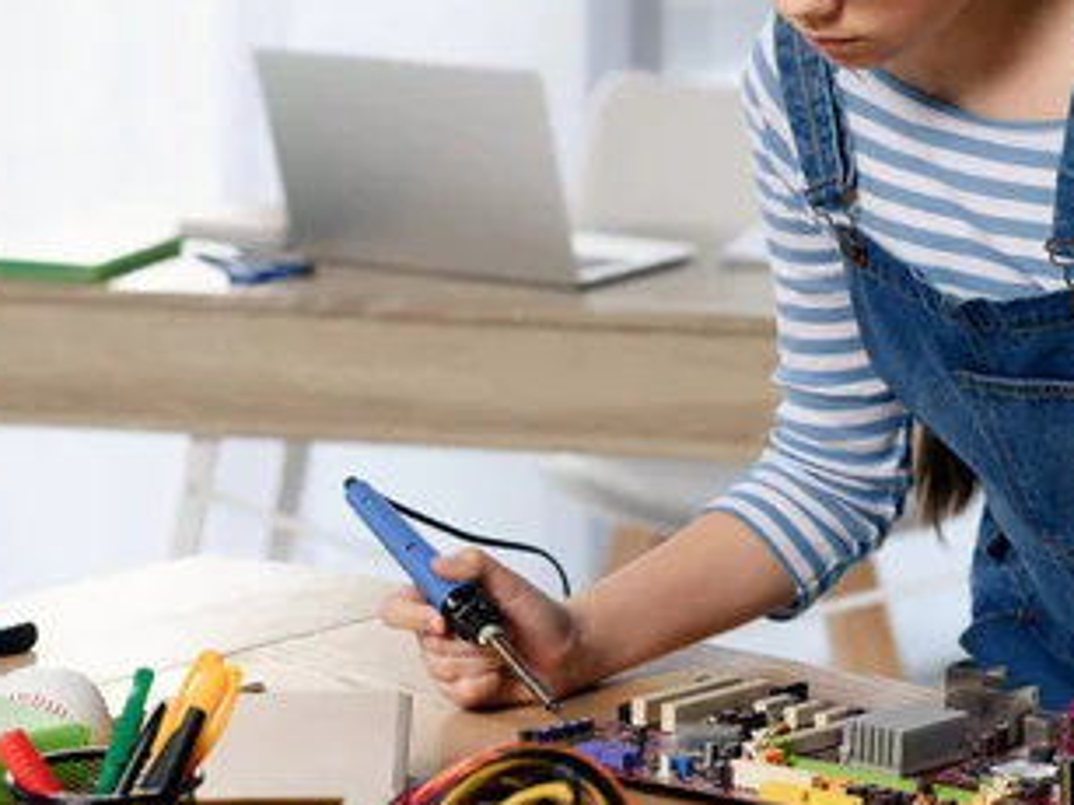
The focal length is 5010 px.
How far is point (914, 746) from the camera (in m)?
2.393
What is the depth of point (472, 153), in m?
3.955
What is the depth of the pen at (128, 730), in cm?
227.3
